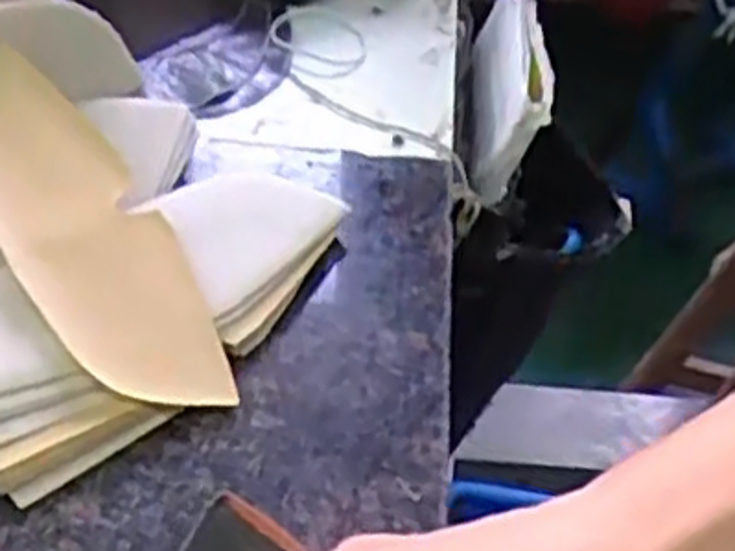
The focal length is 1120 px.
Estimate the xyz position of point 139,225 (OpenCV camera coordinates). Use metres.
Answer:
(-0.081, -0.018, 0.397)

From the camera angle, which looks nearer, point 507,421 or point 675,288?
point 507,421

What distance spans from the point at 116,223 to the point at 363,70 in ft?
0.769

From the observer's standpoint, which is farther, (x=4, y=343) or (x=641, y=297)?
(x=641, y=297)

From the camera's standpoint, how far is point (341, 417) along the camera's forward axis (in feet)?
1.234

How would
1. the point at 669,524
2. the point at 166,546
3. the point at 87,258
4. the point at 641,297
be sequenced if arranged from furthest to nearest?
1. the point at 641,297
2. the point at 87,258
3. the point at 166,546
4. the point at 669,524

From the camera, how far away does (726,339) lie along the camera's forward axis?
1.344 m

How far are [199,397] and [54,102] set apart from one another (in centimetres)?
12.8

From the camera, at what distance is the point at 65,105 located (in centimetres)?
41.2

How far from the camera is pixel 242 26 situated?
600mm

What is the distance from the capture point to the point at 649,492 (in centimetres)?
24.9

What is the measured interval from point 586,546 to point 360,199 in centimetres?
24.7

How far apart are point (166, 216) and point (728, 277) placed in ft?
3.260

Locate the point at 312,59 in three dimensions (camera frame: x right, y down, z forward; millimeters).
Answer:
(-29, -112, 586)

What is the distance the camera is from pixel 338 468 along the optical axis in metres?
0.359

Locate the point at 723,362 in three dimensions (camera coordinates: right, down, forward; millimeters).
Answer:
(428, 105, 1363)

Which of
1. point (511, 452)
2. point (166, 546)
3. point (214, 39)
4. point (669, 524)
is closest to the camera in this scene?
point (669, 524)

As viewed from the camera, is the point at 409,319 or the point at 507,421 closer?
the point at 409,319

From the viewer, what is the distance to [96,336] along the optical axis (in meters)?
0.358

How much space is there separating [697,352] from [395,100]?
0.890m

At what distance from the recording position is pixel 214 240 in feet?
1.350

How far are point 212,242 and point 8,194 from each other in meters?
0.074

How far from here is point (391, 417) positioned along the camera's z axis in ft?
1.240
